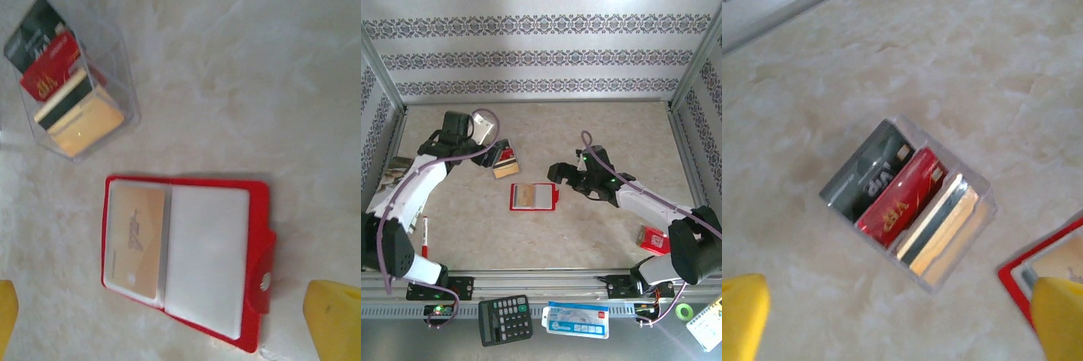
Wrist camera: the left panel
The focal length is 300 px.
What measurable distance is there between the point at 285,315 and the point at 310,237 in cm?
5.0

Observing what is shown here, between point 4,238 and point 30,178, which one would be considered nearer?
point 30,178

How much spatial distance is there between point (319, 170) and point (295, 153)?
1.7 cm

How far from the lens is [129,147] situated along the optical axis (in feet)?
0.887

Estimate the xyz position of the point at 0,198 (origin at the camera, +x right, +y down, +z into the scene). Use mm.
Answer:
(-282, 28, 443)

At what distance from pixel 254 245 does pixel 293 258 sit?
23 mm

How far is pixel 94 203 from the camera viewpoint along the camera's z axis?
29.8cm

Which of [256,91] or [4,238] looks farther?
[4,238]

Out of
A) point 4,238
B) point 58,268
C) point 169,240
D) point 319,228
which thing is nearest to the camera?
point 319,228

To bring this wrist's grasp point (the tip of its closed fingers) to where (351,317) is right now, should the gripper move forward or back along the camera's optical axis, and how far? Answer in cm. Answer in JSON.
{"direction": "back", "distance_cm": 1.8}

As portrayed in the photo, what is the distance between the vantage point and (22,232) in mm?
391

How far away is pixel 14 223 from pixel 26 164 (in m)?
0.089

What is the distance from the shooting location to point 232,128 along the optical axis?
209 millimetres

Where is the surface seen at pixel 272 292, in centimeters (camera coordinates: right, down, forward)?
(5.7, 7.0, 18.6)

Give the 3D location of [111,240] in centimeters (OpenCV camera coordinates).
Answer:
(-6.1, 5.3, 25.7)

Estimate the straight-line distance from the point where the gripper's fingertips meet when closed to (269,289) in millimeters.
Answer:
114

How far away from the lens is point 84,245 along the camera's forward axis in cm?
30.5

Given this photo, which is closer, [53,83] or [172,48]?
[172,48]

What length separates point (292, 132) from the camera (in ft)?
0.606

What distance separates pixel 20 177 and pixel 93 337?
243 mm

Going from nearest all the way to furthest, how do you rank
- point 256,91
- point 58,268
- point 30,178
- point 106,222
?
point 256,91 → point 106,222 → point 58,268 → point 30,178

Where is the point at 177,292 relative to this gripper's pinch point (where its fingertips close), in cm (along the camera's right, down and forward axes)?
(0.3, 4.5, 12.3)

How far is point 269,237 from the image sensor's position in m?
0.184

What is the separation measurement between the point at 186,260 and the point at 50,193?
219 millimetres

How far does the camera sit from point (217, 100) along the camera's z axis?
0.218 meters

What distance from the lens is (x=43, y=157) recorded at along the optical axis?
1.204 feet

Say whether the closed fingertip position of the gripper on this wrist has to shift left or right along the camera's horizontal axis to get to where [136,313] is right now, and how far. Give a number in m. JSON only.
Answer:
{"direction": "left", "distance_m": 0.032}
